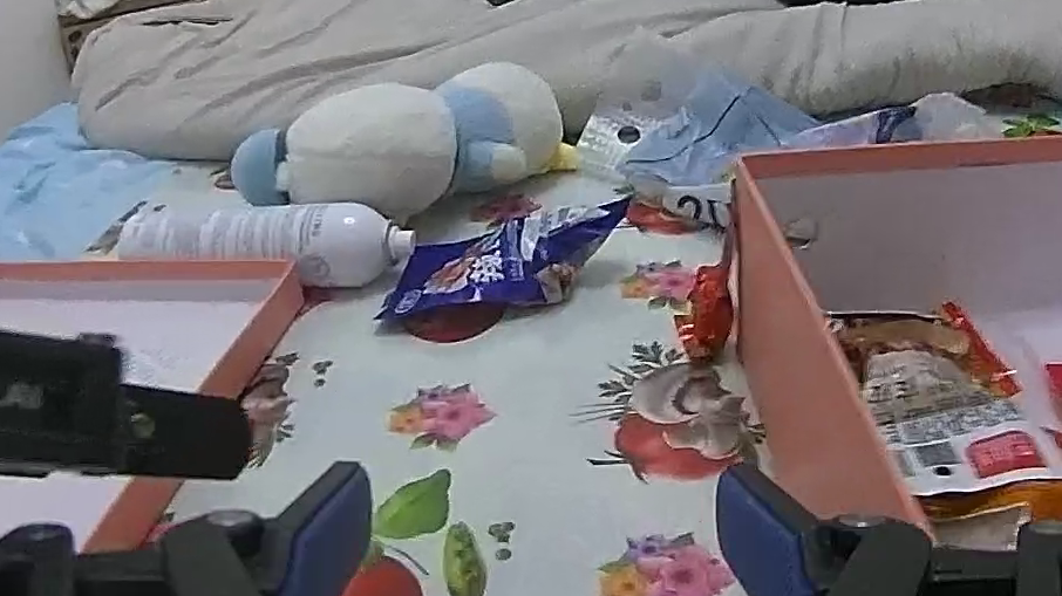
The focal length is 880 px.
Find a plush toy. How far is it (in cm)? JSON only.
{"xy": [389, 148], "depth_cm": 61.5}
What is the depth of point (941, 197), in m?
0.47
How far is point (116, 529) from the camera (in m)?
0.37
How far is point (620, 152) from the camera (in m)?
0.72
